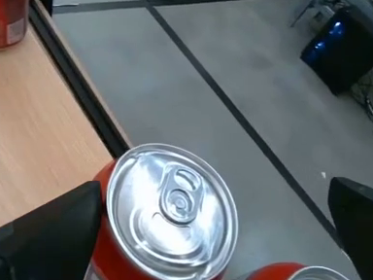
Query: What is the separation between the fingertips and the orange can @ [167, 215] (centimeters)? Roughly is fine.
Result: About 2 cm
